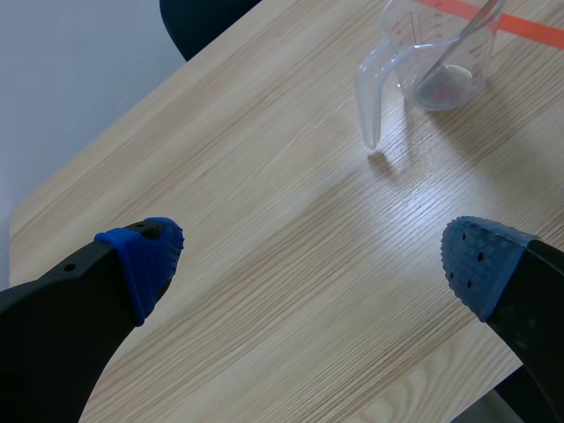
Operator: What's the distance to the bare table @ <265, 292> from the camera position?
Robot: About 12.1 inches
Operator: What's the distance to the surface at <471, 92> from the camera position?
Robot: About 11.7 inches
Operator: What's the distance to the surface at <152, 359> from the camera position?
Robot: About 12.7 inches
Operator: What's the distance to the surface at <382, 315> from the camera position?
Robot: About 10.1 inches
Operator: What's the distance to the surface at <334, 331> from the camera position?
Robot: About 10.5 inches
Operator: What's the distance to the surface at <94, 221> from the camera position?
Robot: About 18.4 inches
